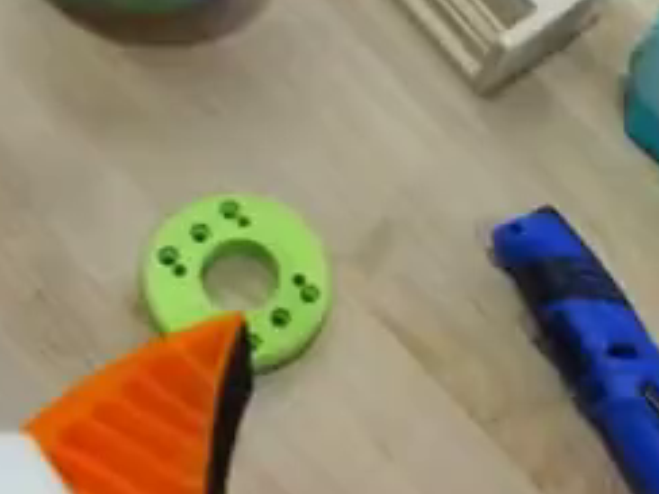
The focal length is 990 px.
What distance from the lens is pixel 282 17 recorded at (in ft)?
1.87

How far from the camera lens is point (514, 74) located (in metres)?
0.57

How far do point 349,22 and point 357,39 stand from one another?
1.1 centimetres

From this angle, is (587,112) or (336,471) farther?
(587,112)

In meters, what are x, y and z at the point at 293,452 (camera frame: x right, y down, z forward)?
(-0.017, 0.100, 0.481)

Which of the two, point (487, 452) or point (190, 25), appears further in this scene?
point (190, 25)

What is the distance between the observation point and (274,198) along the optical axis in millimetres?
528

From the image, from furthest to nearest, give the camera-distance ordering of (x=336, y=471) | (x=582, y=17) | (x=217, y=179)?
(x=582, y=17) > (x=217, y=179) > (x=336, y=471)

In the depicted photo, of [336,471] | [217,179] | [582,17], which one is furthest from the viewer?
[582,17]

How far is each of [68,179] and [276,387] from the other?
146 millimetres

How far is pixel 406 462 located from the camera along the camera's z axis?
0.49 meters

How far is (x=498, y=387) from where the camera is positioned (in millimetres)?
511

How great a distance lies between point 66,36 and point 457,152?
0.708 feet

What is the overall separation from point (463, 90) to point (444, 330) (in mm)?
148

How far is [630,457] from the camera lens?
482 mm

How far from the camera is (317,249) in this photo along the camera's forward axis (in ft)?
1.64

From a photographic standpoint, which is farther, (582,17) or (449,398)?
(582,17)

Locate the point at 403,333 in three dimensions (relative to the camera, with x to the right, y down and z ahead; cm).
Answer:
(3.9, 4.5, 51.3)

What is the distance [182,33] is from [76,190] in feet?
0.35

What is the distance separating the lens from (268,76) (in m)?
0.56

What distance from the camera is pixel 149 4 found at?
1.703 ft

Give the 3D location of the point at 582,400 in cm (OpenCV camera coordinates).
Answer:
(13.4, 8.2, 51.0)

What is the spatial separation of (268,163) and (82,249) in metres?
0.10
